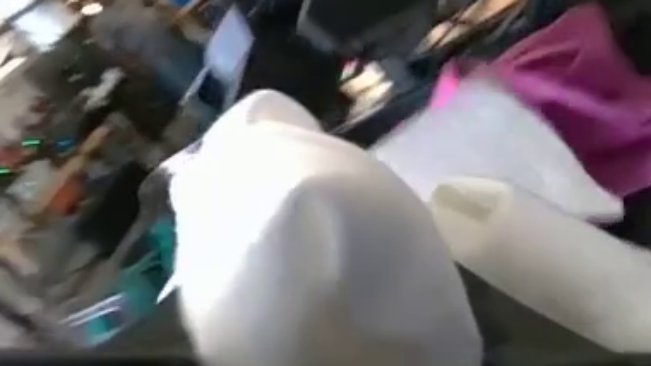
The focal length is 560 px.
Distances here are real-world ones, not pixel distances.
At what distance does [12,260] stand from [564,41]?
12.958ft

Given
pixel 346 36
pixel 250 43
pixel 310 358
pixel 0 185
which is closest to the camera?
pixel 310 358

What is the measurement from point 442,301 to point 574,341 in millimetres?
15

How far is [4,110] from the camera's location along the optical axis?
3819mm

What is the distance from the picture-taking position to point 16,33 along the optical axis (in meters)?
3.924

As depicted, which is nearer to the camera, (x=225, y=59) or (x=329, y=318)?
(x=329, y=318)

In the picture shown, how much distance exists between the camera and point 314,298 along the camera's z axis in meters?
0.068

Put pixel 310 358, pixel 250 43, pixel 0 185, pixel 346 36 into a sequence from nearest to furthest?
pixel 310 358 → pixel 346 36 → pixel 250 43 → pixel 0 185

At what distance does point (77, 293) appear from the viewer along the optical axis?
3.774 meters

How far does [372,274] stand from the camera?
71 mm

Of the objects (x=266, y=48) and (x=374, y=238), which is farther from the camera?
(x=266, y=48)

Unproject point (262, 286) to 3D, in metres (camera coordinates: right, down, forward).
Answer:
(-0.008, 0.012, 0.068)

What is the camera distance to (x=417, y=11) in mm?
152

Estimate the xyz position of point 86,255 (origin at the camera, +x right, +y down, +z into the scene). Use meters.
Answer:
(-1.680, 0.514, 3.795)

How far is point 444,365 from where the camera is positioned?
0.216ft

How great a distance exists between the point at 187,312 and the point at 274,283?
1.1 centimetres

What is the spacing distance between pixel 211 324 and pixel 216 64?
0.162m

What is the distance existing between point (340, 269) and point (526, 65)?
1.130 feet

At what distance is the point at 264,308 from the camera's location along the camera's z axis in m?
0.067

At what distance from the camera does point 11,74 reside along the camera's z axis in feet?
12.677

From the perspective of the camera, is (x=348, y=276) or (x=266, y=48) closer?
(x=348, y=276)

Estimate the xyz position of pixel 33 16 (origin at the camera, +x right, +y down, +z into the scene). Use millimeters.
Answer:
(-2243, -1279, 3986)

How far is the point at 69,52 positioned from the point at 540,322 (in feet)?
15.041
